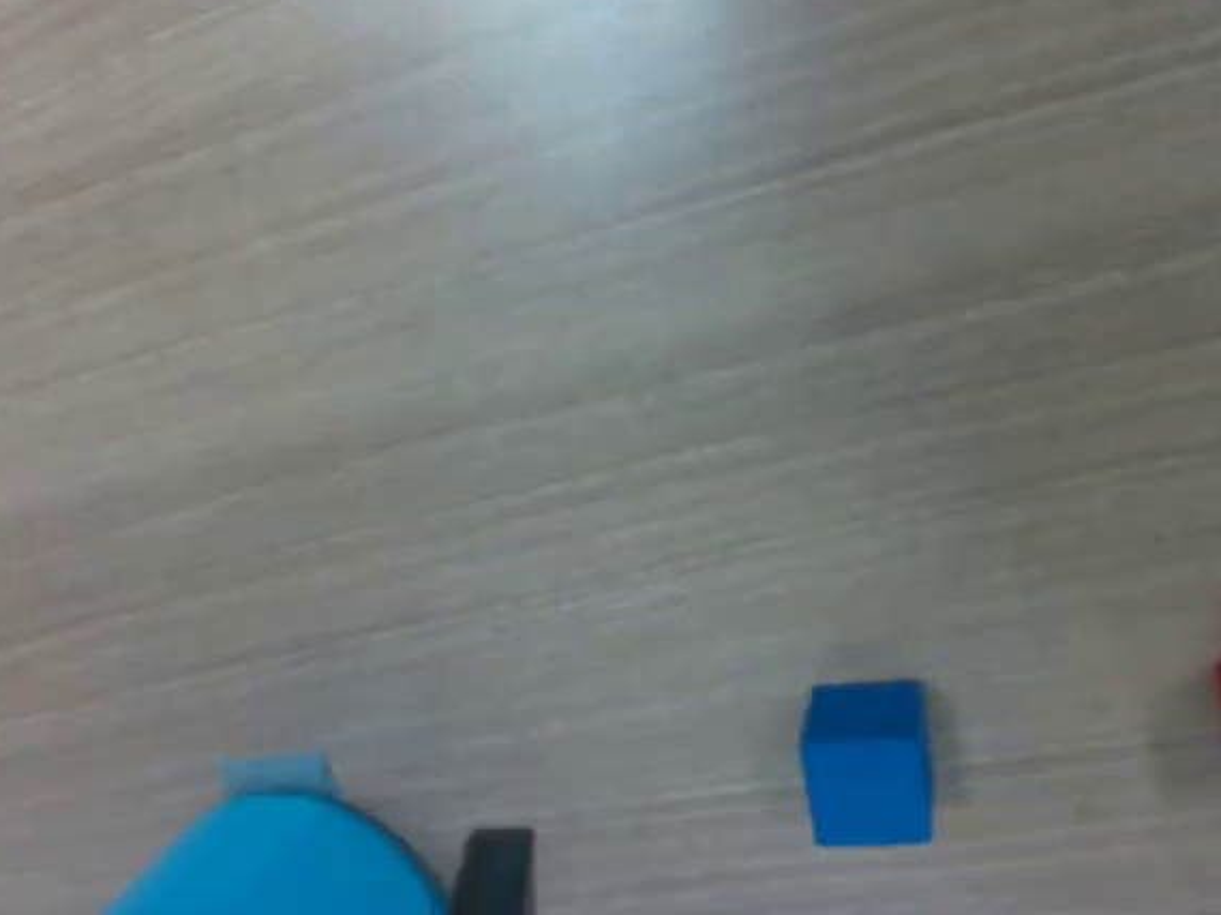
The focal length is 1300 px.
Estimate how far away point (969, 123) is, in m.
0.267
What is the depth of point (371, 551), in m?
0.327
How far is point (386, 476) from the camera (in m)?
0.320
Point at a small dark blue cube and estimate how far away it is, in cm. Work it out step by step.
Location: (864, 761)
Opposite edges: (866, 682), (866, 845)
Size in pixels = 845 − 682 = 163 px
Actual size ≈ 3.6 cm
Distance from the camera = focal length × actual size ÷ size in pixels = 1300 × 3.6 ÷ 163 = 28.7 cm
